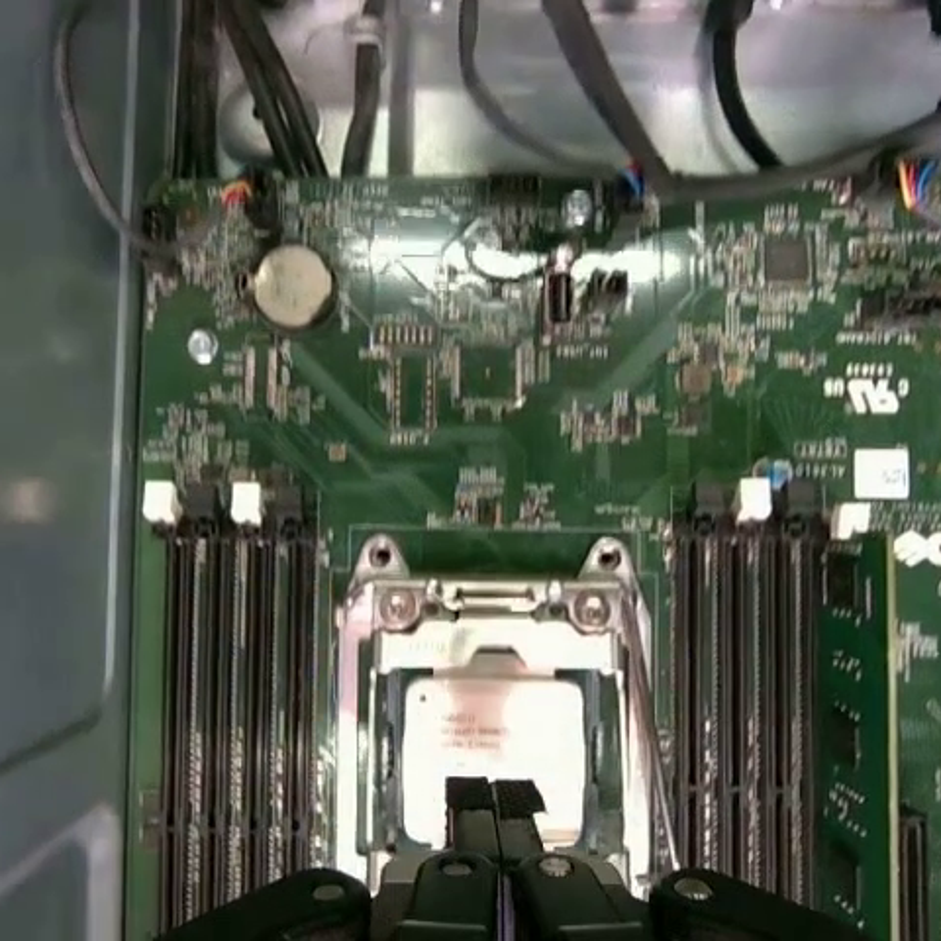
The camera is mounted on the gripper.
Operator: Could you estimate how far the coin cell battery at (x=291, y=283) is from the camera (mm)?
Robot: 191 millimetres
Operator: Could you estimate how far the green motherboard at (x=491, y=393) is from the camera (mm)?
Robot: 194 millimetres
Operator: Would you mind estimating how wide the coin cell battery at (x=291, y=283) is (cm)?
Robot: 2.0 centimetres
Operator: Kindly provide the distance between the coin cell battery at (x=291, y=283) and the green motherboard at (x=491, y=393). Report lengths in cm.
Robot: 5.6 centimetres
